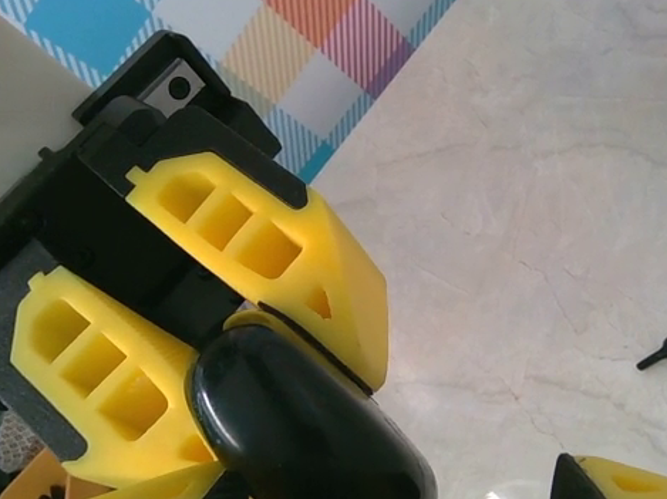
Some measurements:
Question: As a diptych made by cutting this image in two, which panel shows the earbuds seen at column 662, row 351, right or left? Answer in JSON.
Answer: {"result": "right"}

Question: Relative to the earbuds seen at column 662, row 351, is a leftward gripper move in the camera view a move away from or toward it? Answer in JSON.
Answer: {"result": "away from"}

